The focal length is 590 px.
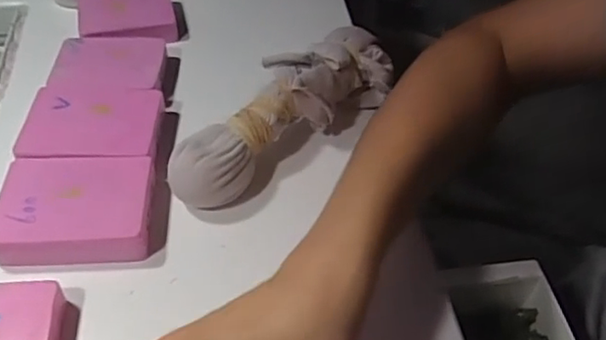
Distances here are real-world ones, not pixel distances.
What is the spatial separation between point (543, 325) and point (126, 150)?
0.27 meters

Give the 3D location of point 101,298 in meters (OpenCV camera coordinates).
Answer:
(-0.102, 0.065, 0.300)

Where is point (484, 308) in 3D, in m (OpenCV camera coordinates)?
(0.117, 0.089, 0.381)

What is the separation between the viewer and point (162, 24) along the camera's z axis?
16.98 inches

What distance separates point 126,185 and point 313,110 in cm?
11.7

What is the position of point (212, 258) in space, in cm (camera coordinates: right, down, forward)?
(-4.9, 4.8, 31.9)

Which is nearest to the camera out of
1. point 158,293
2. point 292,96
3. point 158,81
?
point 158,293

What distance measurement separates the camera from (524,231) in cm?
106.6

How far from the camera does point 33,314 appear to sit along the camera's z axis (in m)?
0.27

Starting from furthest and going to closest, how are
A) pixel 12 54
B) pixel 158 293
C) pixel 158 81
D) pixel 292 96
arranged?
pixel 12 54 > pixel 158 81 > pixel 292 96 > pixel 158 293

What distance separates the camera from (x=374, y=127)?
304mm

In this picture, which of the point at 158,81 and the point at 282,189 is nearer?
the point at 282,189

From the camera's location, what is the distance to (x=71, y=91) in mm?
371

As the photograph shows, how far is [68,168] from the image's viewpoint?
1.077 feet

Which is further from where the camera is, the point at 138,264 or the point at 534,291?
the point at 534,291

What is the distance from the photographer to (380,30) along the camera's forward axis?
2.601 feet

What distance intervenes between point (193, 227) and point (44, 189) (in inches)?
3.18

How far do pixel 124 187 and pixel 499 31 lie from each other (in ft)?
0.73

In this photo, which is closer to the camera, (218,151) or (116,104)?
(218,151)

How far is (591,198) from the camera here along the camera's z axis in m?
1.02

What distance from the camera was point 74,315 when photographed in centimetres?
29.3

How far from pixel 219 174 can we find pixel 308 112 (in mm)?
71

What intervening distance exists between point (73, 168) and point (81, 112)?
4.7cm
